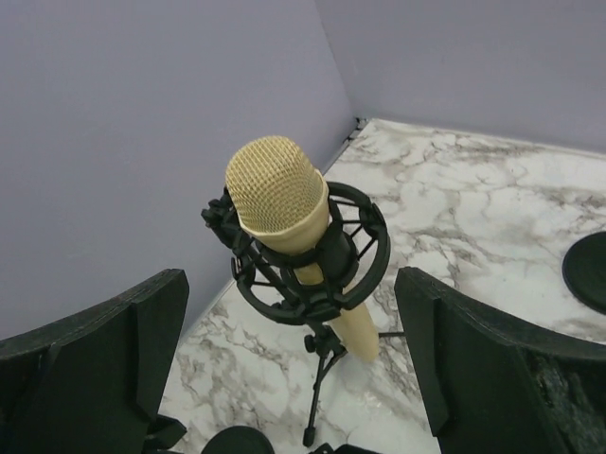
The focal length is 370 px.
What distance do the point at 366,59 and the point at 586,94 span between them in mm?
339

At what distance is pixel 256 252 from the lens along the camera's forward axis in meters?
0.238

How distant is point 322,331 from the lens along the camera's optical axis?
424mm

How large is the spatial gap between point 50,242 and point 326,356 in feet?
1.200

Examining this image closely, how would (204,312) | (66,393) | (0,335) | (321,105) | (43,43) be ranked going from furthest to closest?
1. (321,105)
2. (204,312)
3. (0,335)
4. (43,43)
5. (66,393)

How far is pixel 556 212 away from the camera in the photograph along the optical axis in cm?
48.8

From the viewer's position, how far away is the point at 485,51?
1.681 feet

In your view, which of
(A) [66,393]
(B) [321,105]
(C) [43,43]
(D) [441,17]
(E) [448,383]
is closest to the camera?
(A) [66,393]

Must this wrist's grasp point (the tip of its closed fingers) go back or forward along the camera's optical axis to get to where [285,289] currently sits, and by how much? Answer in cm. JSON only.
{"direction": "forward", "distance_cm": 7.1}

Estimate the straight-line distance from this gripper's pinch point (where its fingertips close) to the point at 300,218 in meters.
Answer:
0.039

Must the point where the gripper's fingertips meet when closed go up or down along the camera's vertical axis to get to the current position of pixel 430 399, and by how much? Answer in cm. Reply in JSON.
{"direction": "down", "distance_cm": 3.1}

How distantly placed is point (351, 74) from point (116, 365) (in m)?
0.711

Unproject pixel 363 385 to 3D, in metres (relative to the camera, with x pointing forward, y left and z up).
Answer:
(0.451, -0.070, -0.191)

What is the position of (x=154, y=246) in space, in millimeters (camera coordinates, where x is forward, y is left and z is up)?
(558, 227, -26)

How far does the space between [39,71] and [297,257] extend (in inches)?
15.59

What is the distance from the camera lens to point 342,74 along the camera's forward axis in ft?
2.376

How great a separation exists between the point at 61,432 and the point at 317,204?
0.436 feet

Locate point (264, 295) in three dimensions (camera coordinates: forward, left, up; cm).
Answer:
(58.9, 6.5, -10.5)

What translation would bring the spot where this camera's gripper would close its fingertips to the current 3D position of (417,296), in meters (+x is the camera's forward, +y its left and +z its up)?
(-0.027, -0.043, -0.002)

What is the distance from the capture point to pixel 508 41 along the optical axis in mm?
481

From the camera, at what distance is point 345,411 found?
0.441 metres

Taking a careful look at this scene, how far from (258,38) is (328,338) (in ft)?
1.502

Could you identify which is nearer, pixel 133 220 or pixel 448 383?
pixel 448 383

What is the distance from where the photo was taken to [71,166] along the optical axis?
1.470 feet

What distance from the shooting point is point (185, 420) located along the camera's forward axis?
51.3cm

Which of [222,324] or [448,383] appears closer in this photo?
[448,383]

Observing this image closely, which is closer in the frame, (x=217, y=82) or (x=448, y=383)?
(x=448, y=383)
